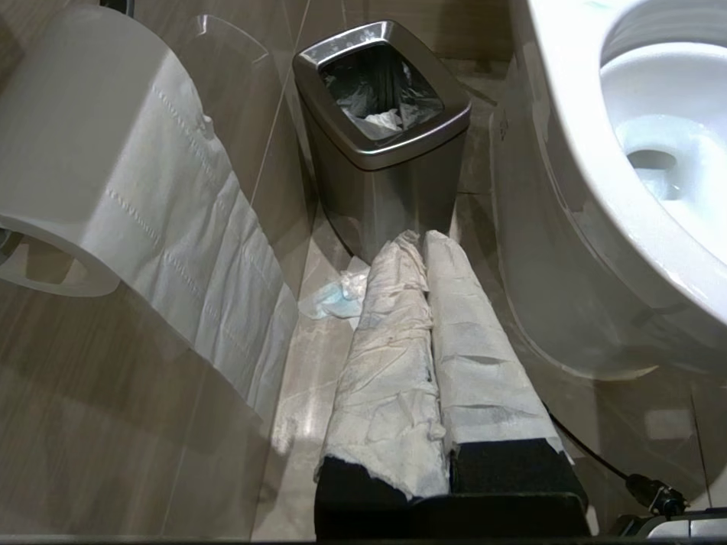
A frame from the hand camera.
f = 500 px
Question: Which has the larger depth value, the spot at column 57, row 267 or the spot at column 540, row 106?
Answer: The spot at column 540, row 106 is further away.

Question: What distance is the spot at column 581, row 245 from the camera at? No need to be exact.
Answer: That's 48 centimeters.

Question: Say which is more distant from the camera: the spot at column 165, row 189 or the spot at column 222, row 300.
Answer: It would be the spot at column 222, row 300.

Question: Estimate how far from the lens the spot at column 154, row 141 is. No need to be exact.
Answer: Looks like 21 centimeters.

Question: From the spot at column 165, row 189, how far is the spot at column 581, row 245? No need to be exact.
Answer: Roughly 40 centimeters in a straight line.

Question: Quick one: depth of the spot at column 195, row 488? No need to be exact.
Answer: 50 centimeters.

